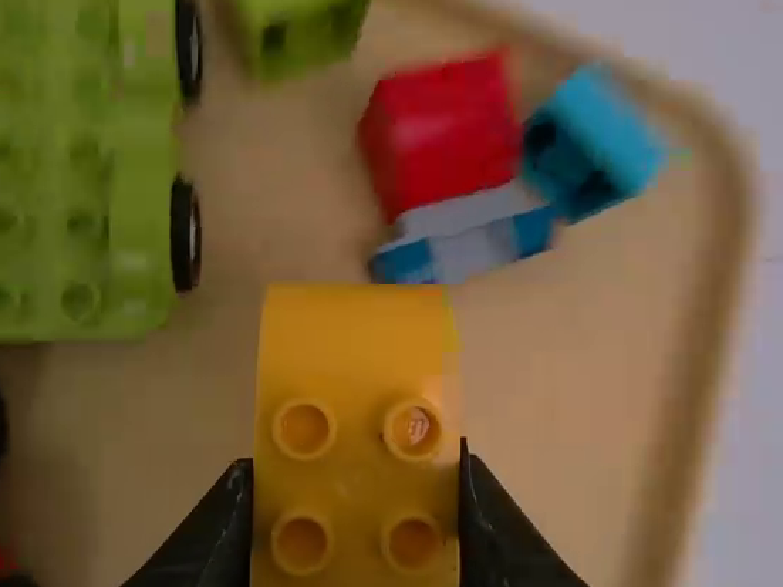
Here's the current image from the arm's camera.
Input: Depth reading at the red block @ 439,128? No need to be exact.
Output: 12 centimeters
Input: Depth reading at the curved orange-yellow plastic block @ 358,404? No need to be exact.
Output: 9 centimeters
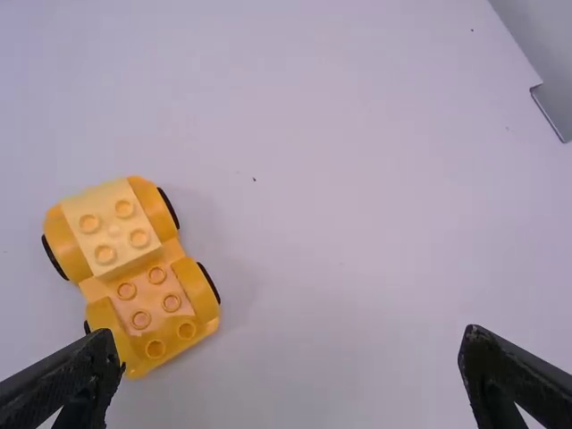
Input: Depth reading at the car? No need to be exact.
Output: 16 centimeters
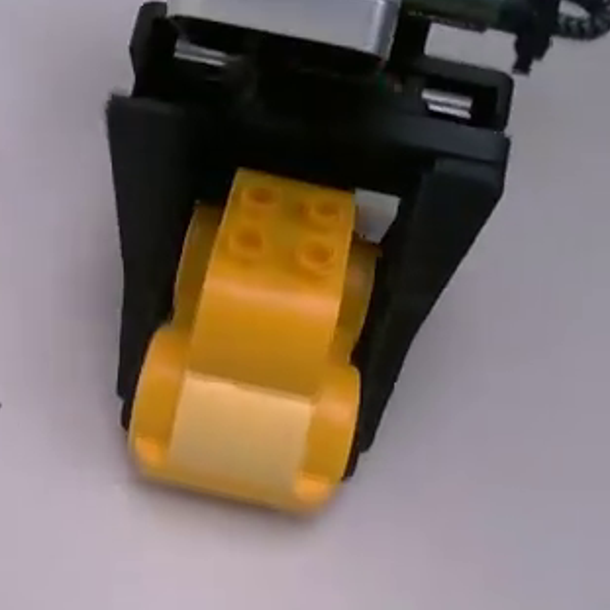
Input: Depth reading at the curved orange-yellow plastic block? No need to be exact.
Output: 19 centimeters
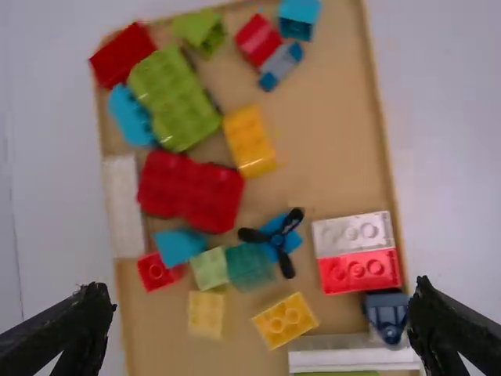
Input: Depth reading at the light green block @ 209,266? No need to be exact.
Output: 27 centimeters
